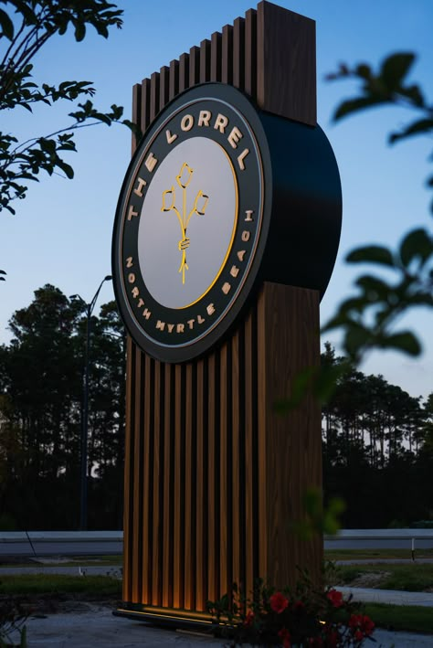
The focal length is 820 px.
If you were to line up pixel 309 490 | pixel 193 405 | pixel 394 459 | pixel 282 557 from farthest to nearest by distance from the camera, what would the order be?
pixel 394 459 > pixel 193 405 > pixel 282 557 > pixel 309 490

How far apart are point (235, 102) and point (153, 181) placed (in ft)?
4.54

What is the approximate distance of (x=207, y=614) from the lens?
670 cm

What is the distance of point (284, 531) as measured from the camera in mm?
6281

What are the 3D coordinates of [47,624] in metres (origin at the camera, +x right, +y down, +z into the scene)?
(-1.57, 2.78, 7.61)

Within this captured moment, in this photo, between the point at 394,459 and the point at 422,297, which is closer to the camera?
the point at 422,297

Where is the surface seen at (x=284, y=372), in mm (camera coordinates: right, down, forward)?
(546, 389, 6609)

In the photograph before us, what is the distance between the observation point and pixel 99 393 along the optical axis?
43812 millimetres

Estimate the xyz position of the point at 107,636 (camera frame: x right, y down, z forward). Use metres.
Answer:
(-0.90, 2.59, 6.82)

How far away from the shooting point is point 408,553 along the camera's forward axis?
67.2ft

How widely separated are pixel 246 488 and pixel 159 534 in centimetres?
136

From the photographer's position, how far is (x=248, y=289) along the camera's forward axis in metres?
6.66

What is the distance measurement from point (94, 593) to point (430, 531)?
17.8 meters

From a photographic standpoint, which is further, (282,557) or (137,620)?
(137,620)

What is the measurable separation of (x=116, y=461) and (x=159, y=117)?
1480 inches

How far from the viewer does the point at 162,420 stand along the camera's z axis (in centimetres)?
775

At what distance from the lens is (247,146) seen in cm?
689

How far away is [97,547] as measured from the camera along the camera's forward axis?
2156cm

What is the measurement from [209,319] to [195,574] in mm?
2161

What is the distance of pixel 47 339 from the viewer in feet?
139

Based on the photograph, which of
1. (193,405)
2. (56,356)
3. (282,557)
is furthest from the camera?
(56,356)

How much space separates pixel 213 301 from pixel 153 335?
93cm
